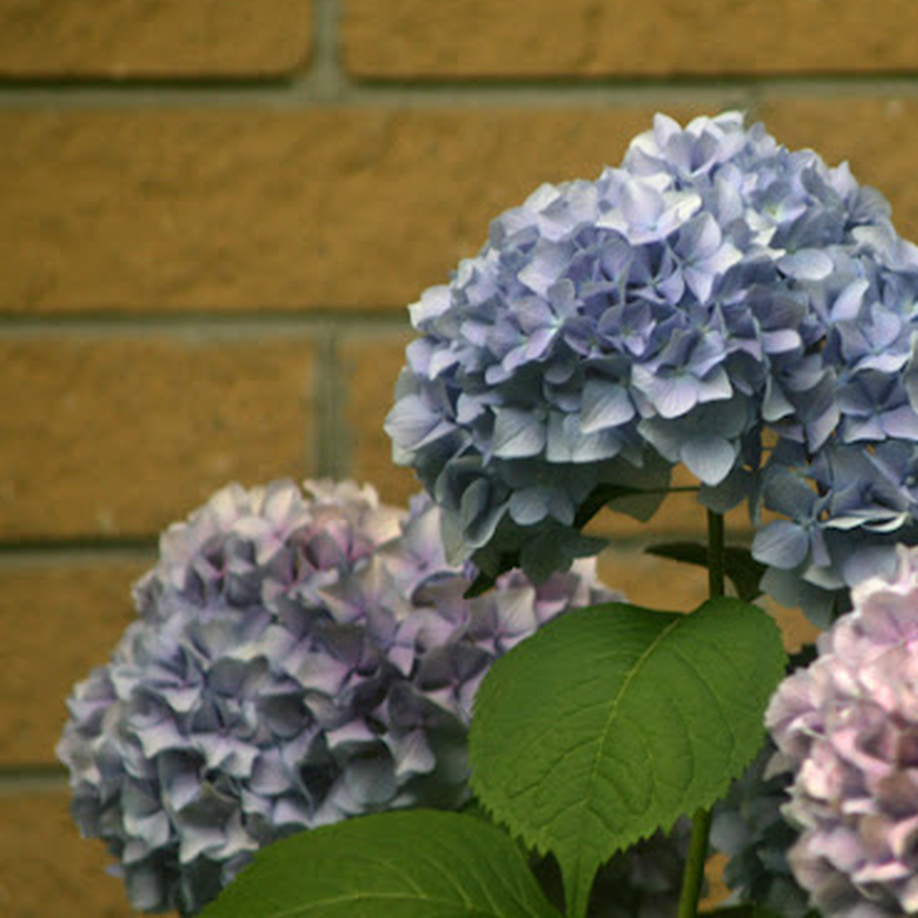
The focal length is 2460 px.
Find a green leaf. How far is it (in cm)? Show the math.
Position in the image: (620, 727)
Edge pixels: (493, 812), (772, 623)
Span in pixels = sqrt((772 - 493)**2 + (812 - 623)**2) = 337 px
Actual span ~ 7.6 cm
Depth = focal length * actual span / span in pixels = 2460 * 7.6 / 337 = 55.5 cm
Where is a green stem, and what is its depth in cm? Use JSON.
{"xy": [705, 814], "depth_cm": 56.9}
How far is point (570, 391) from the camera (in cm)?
56.9
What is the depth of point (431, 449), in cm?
58.8
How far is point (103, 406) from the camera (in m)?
0.813
